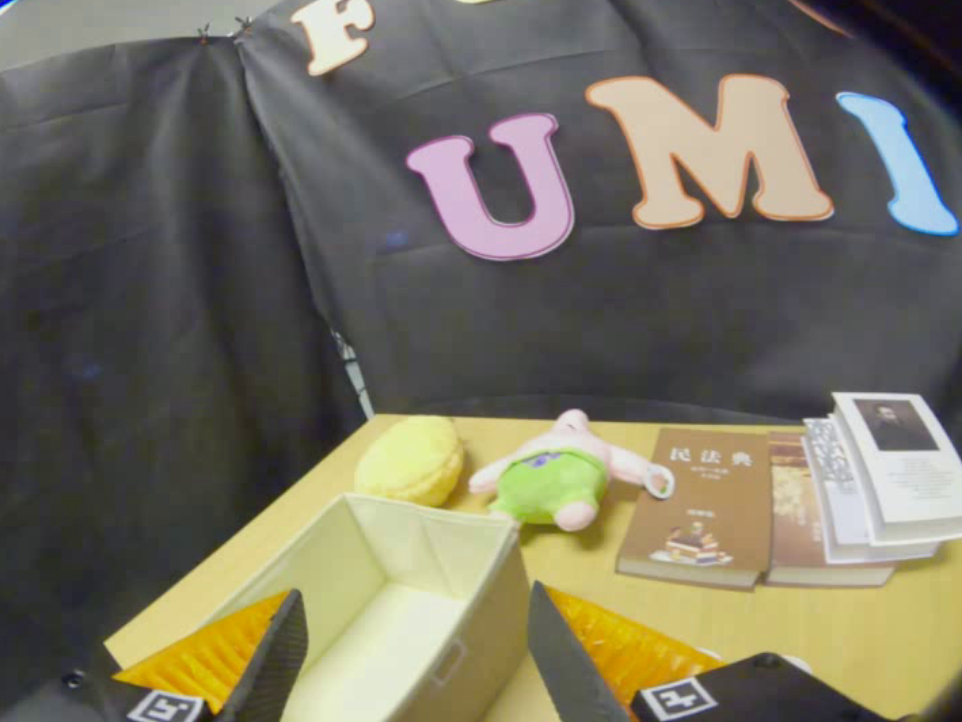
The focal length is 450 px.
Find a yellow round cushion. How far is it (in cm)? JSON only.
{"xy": [409, 460], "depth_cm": 61.9}
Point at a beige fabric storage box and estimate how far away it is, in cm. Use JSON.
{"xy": [476, 624], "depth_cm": 27.8}
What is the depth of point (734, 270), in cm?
54.8
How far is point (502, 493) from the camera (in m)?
0.524
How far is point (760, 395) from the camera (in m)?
0.624
